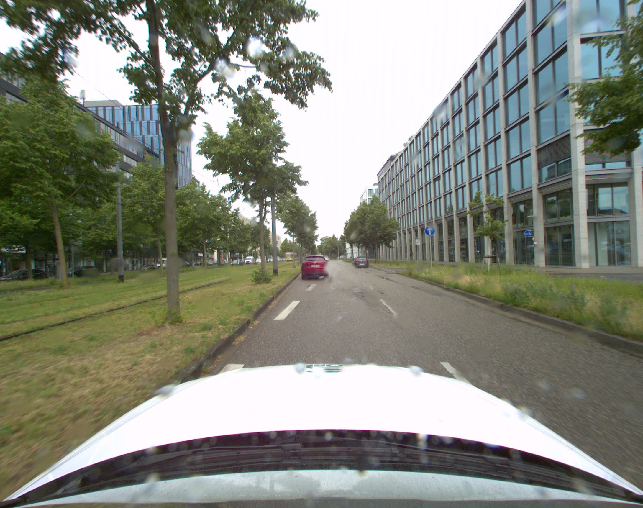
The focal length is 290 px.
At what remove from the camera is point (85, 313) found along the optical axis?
7806 mm

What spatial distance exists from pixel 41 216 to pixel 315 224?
32208mm

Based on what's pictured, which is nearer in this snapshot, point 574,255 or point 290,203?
point 574,255

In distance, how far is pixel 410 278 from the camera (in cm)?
1773

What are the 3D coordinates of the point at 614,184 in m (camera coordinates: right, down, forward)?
(23.96, -5.60, 23.97)

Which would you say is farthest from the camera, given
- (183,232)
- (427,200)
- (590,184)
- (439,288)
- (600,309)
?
(427,200)

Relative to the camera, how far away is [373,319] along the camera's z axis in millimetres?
6757

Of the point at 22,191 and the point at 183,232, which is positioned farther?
the point at 183,232

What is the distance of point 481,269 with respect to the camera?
1508 cm

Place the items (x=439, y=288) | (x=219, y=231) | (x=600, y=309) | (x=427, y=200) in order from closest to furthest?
(x=600, y=309), (x=439, y=288), (x=219, y=231), (x=427, y=200)

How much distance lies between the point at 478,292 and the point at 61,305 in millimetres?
14024

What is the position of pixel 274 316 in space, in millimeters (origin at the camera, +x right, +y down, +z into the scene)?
(-1219, 1581, 7339)

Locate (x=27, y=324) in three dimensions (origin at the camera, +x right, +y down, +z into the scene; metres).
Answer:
(-6.72, 1.60, 6.39)

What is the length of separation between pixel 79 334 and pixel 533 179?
33.2 meters

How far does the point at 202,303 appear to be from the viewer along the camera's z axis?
8.67 metres

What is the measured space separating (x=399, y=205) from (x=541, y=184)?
1748 inches

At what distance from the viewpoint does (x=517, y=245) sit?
3437 centimetres

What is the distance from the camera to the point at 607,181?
2347cm

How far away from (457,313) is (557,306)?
2056 millimetres

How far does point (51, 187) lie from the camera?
13991 mm

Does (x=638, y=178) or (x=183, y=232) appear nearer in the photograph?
(x=638, y=178)

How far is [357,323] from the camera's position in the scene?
6309 mm

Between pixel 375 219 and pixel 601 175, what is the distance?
2450cm
